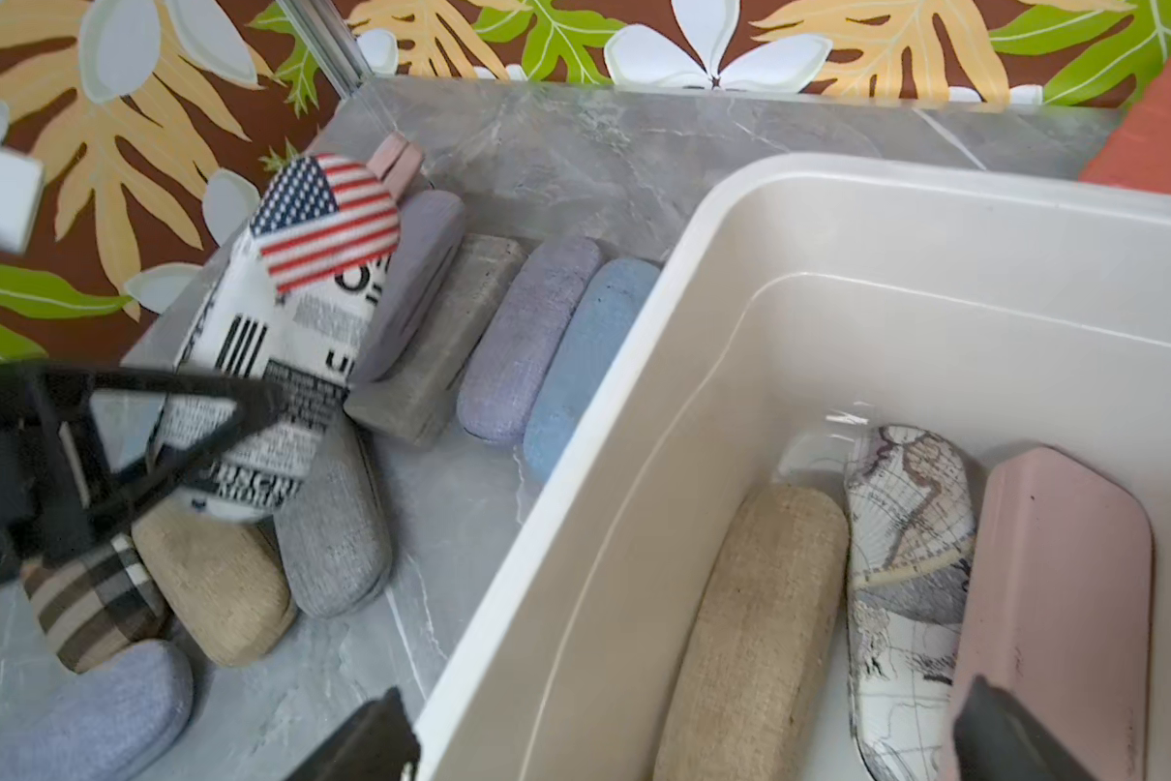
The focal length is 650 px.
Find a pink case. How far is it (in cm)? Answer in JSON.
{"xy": [1058, 602], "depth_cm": 27.2}
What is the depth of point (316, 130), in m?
0.794
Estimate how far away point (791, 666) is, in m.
0.280
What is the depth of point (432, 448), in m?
0.455
